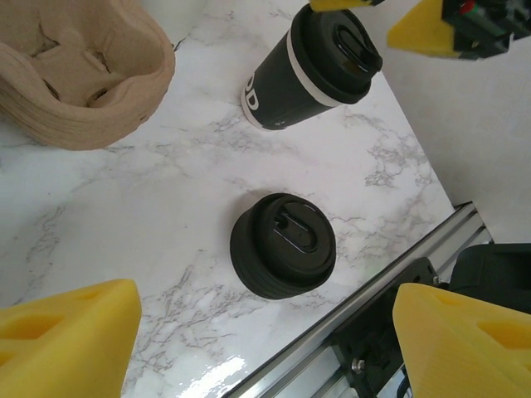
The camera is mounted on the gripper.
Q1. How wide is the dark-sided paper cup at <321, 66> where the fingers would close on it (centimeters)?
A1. 7.9 centimeters

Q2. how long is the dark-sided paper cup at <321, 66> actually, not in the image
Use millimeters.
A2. 124 millimeters

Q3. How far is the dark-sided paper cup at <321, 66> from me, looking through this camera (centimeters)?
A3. 24.8 centimeters

